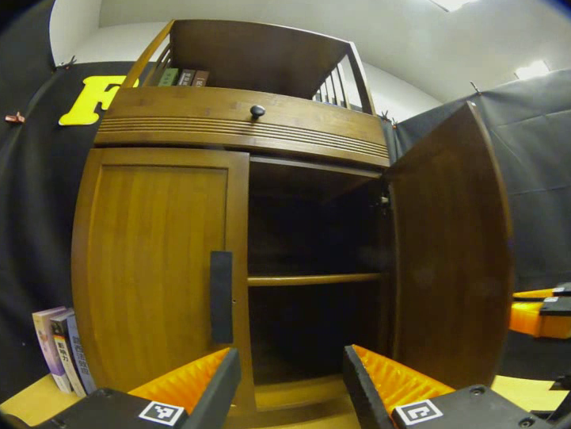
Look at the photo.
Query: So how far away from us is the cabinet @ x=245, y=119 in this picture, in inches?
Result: Estimated at 16.6 in.
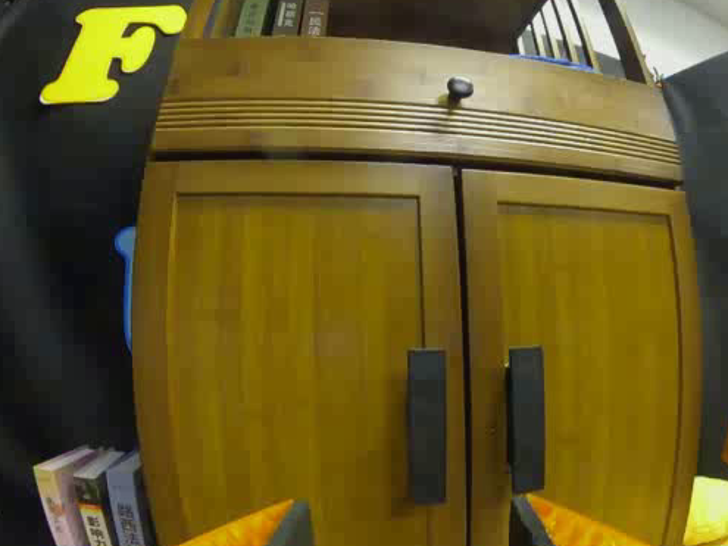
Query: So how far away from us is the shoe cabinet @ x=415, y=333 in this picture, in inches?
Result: Estimated at 15.6 in.
